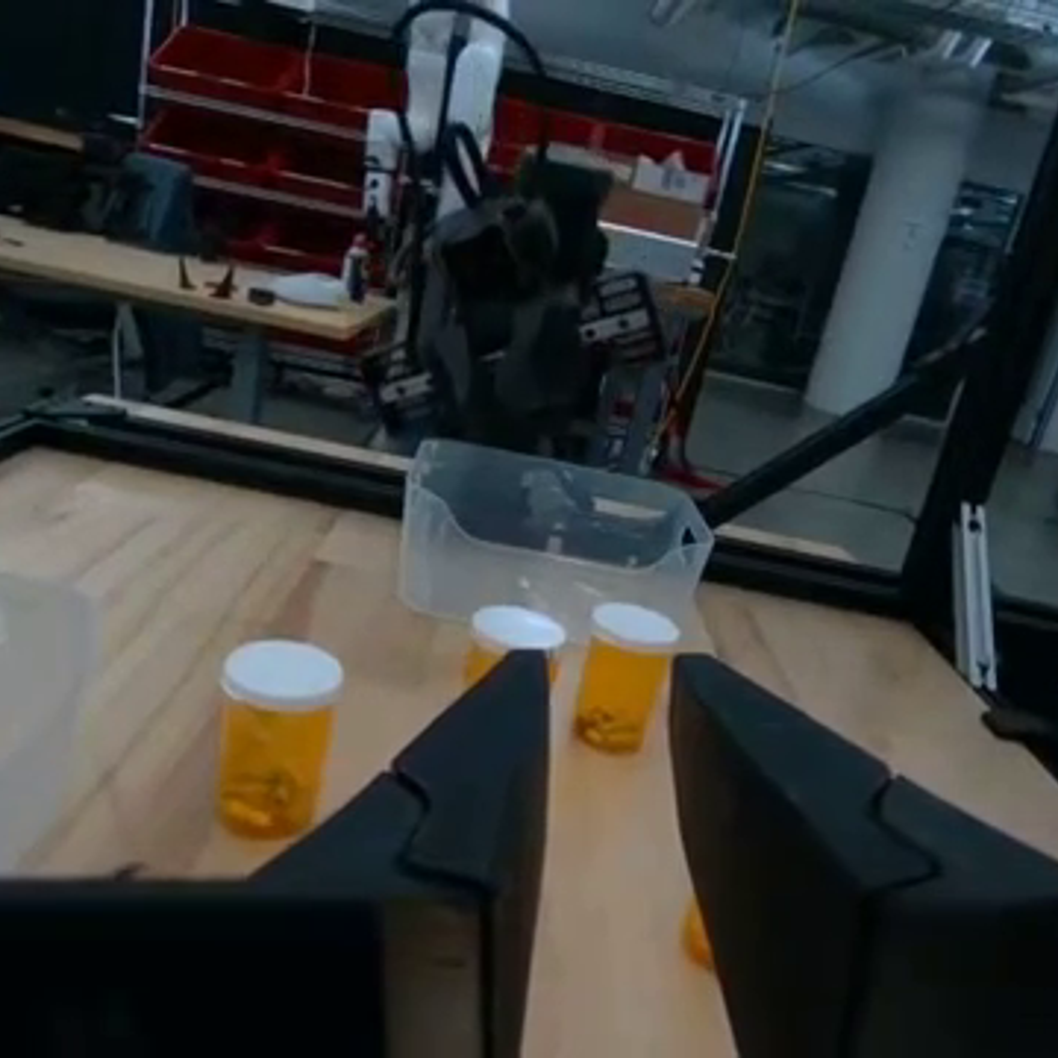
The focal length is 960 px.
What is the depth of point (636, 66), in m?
4.551
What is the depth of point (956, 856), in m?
0.062
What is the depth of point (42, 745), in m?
0.342
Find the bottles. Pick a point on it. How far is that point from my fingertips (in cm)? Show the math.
Where the fingertips would meet: pixel (621, 703), depth ≈ 11.0 cm
Bottles: pixel (283, 733), depth ≈ 35.6 cm
Forward = object depth − fingertip depth = 35.6 − 11.0 = 24.6 cm
Right of the fingertips ≈ -10.4 cm
Down from the fingertips ≈ 5.4 cm
Distance = √(forward² + right² + down²) = √(24.6² + (-10.4)² + 5.4²) = 27.2 cm
